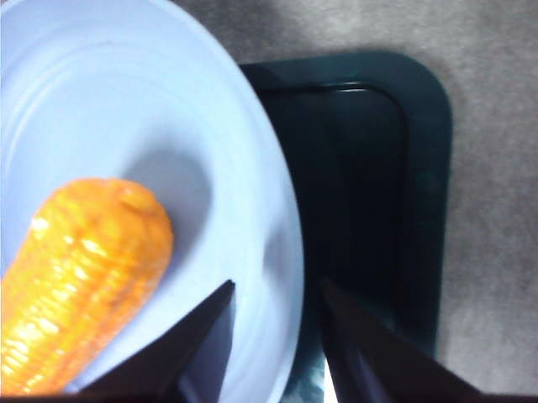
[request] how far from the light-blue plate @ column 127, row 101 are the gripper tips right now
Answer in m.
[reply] Estimated at 0.107 metres.
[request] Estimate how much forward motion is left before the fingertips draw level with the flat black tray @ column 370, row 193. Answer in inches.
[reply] Roughly 0.7 inches.
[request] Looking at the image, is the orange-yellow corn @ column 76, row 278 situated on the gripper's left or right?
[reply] I'd say left.
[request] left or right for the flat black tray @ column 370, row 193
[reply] Right!
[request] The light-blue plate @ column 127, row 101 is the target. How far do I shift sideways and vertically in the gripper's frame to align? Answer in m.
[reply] Move 0.066 metres left and 0.052 metres up.
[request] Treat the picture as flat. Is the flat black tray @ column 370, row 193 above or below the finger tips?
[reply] The flat black tray @ column 370, row 193 appears above the finger tips in the picture.
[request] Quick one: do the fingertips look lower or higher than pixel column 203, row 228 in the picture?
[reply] In the picture, the fingertips appear lower than pixel column 203, row 228.
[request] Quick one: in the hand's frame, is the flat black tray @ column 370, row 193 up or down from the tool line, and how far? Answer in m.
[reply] It's 0.028 metres up.
